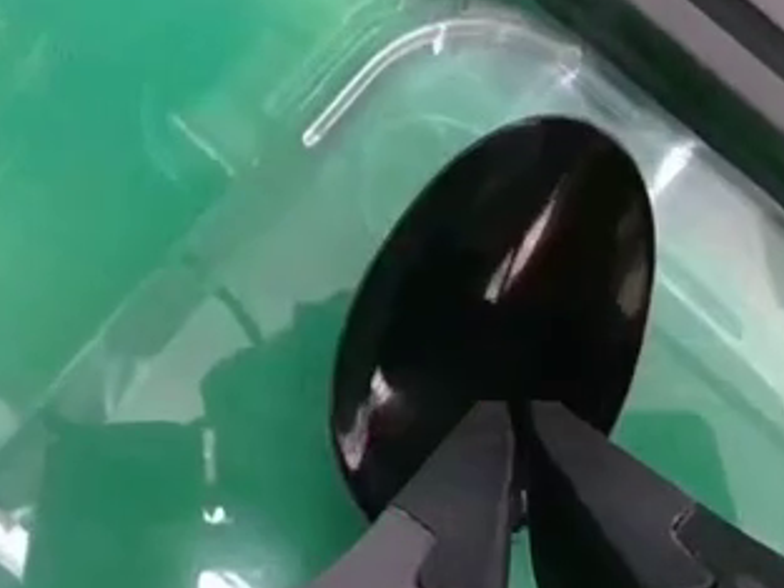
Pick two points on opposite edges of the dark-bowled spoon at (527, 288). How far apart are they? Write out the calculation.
Real size ≈ 4.6 cm
Edges: (336, 360), (653, 242)
Apparent size = √((653 - 336)² + (360 - 242)²) = 338 px
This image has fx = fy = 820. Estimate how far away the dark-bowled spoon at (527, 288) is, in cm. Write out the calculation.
Depth = focal length · real size / apparent size = 820 · 4.6 / 338 = 11.2 cm
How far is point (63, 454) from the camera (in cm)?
12.5
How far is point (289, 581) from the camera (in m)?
0.126
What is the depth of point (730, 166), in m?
0.137
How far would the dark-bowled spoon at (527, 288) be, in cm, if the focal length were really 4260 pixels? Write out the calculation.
Depth = focal length · real size / apparent size = 4260 · 4.6 / 338 = 58.0 cm
